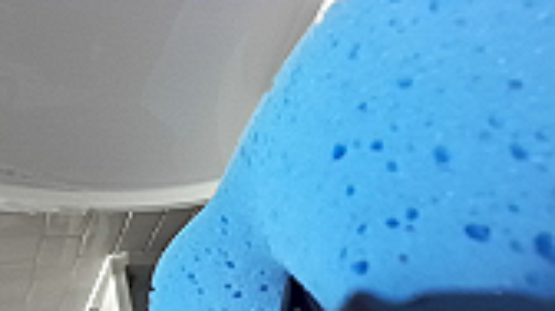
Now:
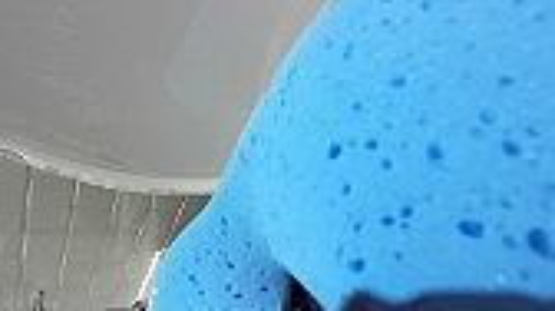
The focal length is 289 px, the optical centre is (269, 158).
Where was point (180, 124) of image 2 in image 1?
[98, 123]
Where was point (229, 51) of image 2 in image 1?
[162, 26]
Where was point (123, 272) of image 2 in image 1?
[69, 280]
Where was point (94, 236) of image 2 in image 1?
[28, 244]
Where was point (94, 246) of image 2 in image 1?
[29, 254]
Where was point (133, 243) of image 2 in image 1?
[78, 248]
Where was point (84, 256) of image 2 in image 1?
[17, 266]
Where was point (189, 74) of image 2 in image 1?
[106, 56]
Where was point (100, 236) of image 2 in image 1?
[36, 243]
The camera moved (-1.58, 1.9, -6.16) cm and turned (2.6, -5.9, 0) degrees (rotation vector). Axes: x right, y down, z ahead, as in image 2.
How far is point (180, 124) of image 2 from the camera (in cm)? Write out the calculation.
In image 1: (98, 123)
Lens distortion: small
With the camera's turn undone = (98, 123) rotated by (-2.6, 5.9, 0) degrees = (137, 138)
Disparity in x = 137 - 180 = -43 px
Pixels from centre = 137 - 269 = -132 px
Depth = (focal length * move right - pixels from centre * move ahead) / disparity = (289 * (-1.58) - (-132) * (-6.16)) / (-43) = (-456.62 - 813.12) / (-43) = -1269.74 / (-43) = 29.5 cm
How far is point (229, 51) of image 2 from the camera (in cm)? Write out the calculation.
In image 1: (162, 26)
Lens distortion: small
With the camera's turn undone = (162, 26) rotated by (-2.6, 5.9, 0) degrees = (196, 45)
Disparity in x = 196 - 229 = -33 px
Pixels from centre = 196 - 269 = -73 px
Depth = (focal length * move right - pixels from centre * move ahead) / disparity = (289 * (-1.58) - (-73) * (-6.16)) / (-33) = (-456.62 - 449.68) / (-33) = -906.3 / (-33) = 27.5 cm
